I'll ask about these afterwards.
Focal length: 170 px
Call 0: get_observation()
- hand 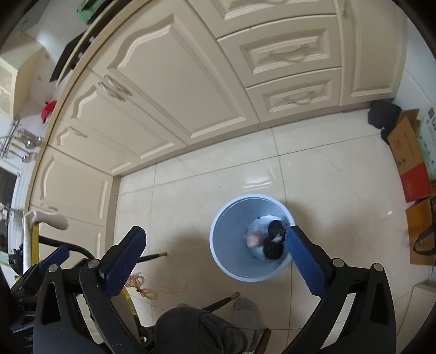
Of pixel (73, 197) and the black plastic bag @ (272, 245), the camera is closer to the black plastic bag @ (272, 245).
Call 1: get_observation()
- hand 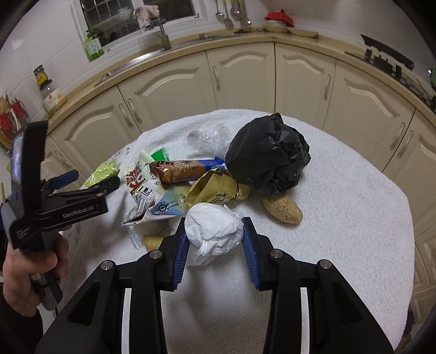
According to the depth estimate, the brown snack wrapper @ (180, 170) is 153 millimetres from the camera.
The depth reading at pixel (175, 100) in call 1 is 723 millimetres.
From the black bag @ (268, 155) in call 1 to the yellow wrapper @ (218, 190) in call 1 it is 51 millimetres.
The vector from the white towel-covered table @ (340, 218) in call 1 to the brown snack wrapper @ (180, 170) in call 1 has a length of 178 millimetres.
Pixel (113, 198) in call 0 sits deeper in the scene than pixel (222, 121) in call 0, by 460 millimetres.
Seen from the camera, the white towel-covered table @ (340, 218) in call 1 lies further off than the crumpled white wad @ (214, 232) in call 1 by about 38 millimetres.
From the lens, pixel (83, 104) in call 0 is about 521 millimetres away.
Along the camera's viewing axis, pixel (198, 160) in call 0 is 944 millimetres out.
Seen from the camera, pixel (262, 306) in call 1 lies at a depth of 112 millimetres.
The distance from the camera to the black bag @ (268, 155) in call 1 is 126 millimetres.
